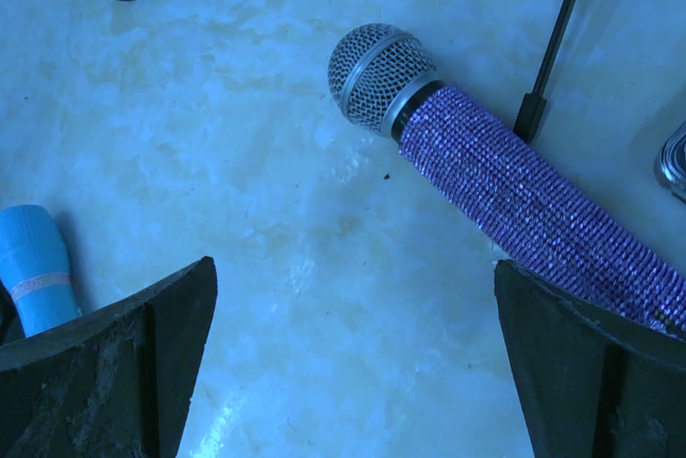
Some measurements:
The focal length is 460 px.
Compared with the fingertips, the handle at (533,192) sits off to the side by 70 mm right.
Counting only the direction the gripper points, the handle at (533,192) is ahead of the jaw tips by 40 mm.
